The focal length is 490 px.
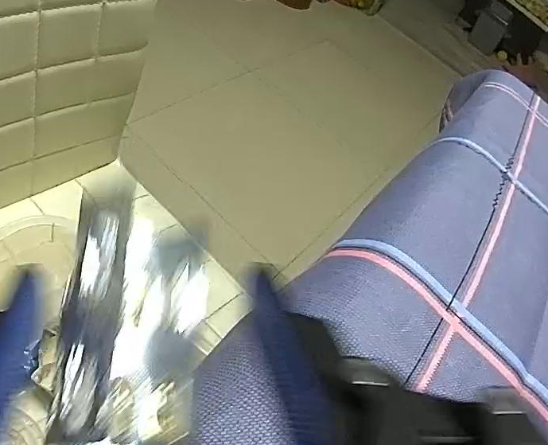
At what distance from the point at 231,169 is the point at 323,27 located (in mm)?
1115

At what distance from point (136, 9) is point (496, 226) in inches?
14.40

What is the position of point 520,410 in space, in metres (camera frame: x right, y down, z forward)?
(0.051, 0.037, 0.084)

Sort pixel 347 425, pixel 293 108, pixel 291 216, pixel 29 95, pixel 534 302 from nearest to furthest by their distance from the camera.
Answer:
pixel 347 425 < pixel 534 302 < pixel 29 95 < pixel 291 216 < pixel 293 108

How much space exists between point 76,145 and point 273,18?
5.571 ft

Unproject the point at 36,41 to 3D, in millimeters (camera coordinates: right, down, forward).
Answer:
(-203, -158, 371)

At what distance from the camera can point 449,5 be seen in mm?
3183

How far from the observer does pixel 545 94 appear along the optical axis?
282.9 cm

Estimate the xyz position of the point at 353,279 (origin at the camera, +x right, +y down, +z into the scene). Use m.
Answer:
(0.039, 0.027, 0.236)

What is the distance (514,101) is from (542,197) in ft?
0.477

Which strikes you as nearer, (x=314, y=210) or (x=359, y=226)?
(x=359, y=226)

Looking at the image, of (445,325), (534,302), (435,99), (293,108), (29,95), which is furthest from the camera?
(435,99)

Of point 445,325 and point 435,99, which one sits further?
point 435,99

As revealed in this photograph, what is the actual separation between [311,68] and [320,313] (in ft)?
5.774

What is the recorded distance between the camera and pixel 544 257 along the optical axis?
0.307 m

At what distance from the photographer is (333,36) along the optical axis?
2.115 m

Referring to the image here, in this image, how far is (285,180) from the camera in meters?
1.421

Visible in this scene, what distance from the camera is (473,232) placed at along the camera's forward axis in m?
0.288

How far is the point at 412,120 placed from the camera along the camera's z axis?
6.285 ft

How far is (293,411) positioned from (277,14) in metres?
2.168

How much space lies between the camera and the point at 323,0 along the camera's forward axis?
233.3cm

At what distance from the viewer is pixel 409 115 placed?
1.933 metres

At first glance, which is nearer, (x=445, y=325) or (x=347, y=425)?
(x=347, y=425)
